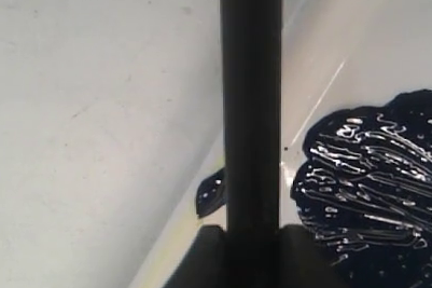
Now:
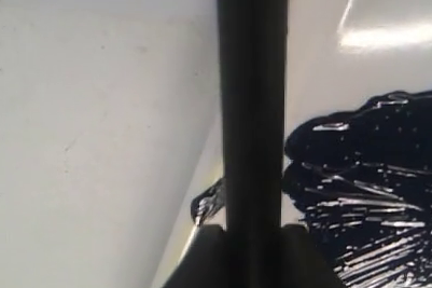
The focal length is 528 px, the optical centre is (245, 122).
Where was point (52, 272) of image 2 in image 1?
[6, 277]
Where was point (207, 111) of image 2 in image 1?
hidden
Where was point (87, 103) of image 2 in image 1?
[113, 63]
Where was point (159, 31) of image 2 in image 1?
out of view
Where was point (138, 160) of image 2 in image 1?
[147, 138]
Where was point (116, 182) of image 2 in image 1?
[116, 164]
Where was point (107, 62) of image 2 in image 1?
[147, 19]
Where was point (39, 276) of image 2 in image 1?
out of view
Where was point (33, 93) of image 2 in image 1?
[60, 43]
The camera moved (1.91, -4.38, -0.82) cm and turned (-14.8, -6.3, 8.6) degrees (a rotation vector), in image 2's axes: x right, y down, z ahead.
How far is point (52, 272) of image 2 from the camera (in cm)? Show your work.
Same point in image 1: (6, 277)
Lens distortion: small
Corrected for the turn = (6, 277) rotated by (14.8, 6.3, -8.6) degrees = (96, 160)
Shift in y = 160 - 272 = -112 px
Pixels from centre = 160 - 122 = 38 px
Depth = (focal length * move down - pixels from centre * move ahead) / shift = (528 * (-4.38) - 38 * (-0.82)) / (-112) = (-2312.64 - (-31.16)) / (-112) = -2281.48 / (-112) = 20.4 cm
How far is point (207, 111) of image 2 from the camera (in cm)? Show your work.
Same point in image 1: hidden, so can't triangulate
Estimated depth: about 14.7 cm
